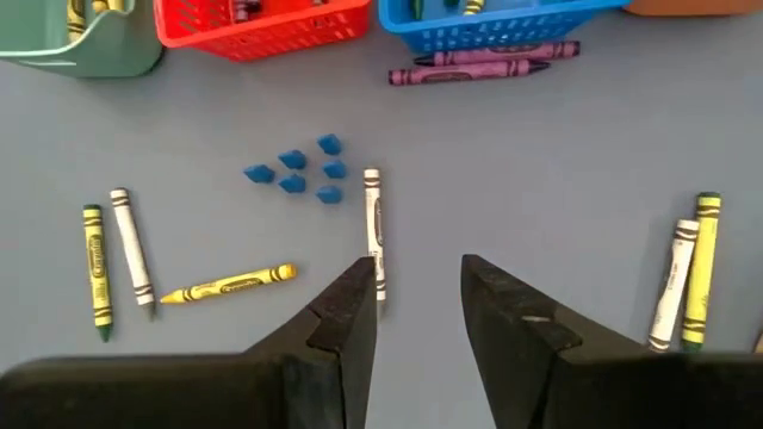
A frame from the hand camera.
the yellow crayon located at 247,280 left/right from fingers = Left by 93 mm
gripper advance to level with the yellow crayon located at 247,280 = 112 mm
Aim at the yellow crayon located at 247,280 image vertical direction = Down
